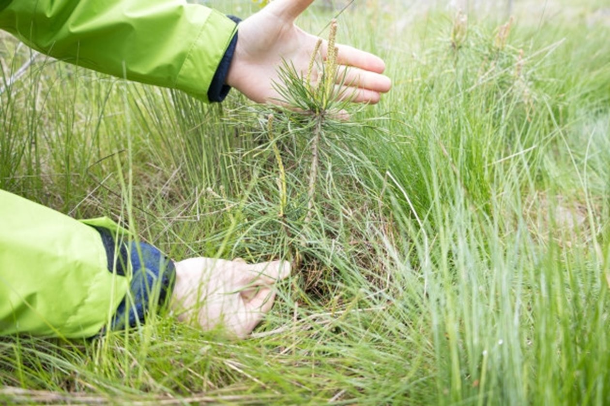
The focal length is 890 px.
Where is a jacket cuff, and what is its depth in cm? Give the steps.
Location: (143, 277)
Opposite edges: (130, 242), (143, 323)
Span in pixels = sqrt((143 - 130)^2 + (323 - 242)^2) = 82 px
Real span ≈ 8.4 cm
Distance from the camera = focal length * real span / span in pixels = 890 * 8.4 / 82 = 91.2 cm
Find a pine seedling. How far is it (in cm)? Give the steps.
Location: (308, 138)
Opposite edges: (295, 265), (333, 20)
Span in pixels = sqrt((333 - 295)^2 + (265 - 20)^2) = 248 px
Real span ≈ 27.9 cm
Distance from the camera = focal length * real span / span in pixels = 890 * 27.9 / 248 = 100.1 cm
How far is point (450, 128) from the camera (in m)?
1.156
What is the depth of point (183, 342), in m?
0.852
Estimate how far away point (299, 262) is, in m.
0.990
